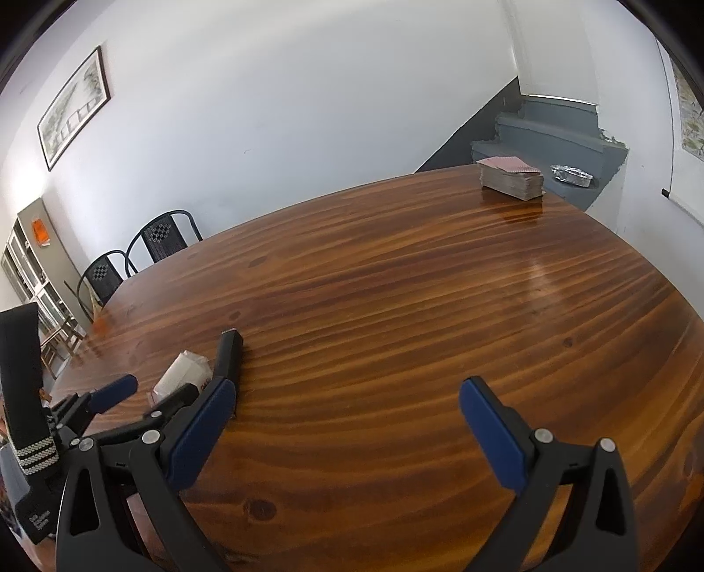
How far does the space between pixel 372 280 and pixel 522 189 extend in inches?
10.92

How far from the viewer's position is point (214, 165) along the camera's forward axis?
1.402 metres

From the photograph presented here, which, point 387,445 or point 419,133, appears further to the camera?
point 419,133

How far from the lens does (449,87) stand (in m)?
1.158

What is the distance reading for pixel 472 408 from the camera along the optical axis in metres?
0.092

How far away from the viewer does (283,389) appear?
18.8 centimetres

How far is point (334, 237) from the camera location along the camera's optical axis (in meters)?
0.352

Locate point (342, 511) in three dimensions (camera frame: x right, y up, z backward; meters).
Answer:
(-0.002, -0.112, -0.113)

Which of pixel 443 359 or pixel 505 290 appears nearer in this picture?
pixel 443 359

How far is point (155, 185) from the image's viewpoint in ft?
4.629

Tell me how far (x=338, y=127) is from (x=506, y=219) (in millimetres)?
1399

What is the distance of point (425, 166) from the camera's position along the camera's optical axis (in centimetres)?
150.6

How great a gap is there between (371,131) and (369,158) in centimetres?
17.1

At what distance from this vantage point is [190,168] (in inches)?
54.57

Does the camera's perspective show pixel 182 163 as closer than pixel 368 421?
No

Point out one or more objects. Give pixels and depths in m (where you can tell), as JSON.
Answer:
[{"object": "roll", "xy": [185, 372], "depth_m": 0.179}, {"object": "bar", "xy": [230, 357], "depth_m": 0.203}, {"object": "foil tray", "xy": [572, 175]}]

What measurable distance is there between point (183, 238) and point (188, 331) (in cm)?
171.0

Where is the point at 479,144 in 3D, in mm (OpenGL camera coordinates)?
(829, 978, -1329)
